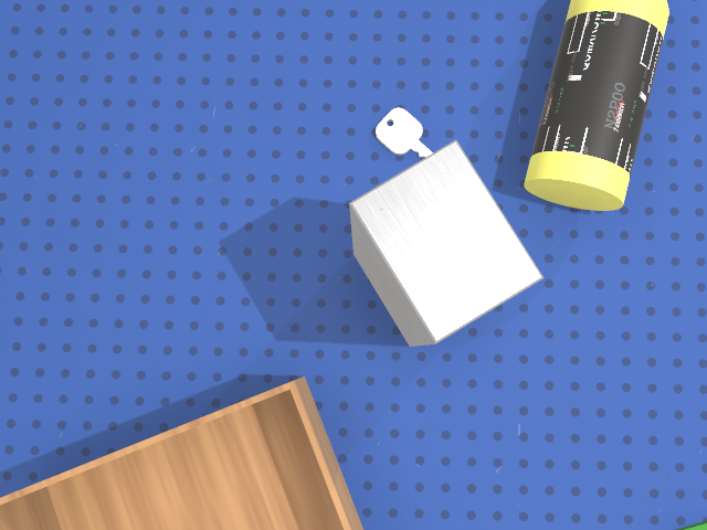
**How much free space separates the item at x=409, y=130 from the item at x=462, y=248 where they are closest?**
About 2.6 cm

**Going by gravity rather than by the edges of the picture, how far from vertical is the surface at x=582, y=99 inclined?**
About 63°

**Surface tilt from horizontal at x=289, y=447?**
About 0°

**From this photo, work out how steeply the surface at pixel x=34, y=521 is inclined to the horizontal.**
About 90°

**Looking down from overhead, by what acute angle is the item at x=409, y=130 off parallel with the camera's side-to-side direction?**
About 43°

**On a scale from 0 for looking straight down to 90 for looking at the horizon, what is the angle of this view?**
About 6°

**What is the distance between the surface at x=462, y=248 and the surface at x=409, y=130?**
About 17.5 cm

